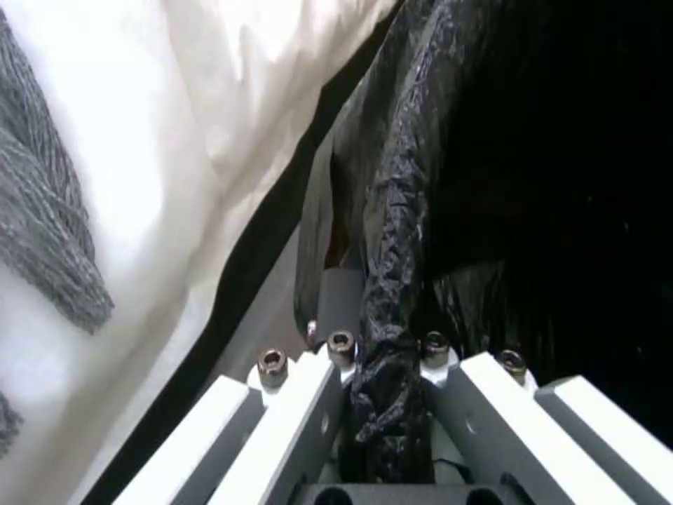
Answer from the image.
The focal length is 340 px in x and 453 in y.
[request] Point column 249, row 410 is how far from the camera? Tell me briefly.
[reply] 8.4 centimeters, roughly.
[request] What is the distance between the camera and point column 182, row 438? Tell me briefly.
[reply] Around 7.4 centimeters.
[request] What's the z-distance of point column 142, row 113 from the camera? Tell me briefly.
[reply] Close to 21.0 centimeters.
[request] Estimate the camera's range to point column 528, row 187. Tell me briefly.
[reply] The depth is 19.9 centimeters.
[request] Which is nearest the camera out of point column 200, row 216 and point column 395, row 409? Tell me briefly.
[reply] I'd say point column 395, row 409.
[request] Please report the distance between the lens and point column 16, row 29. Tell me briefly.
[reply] The camera is 16.5 centimeters from point column 16, row 29.
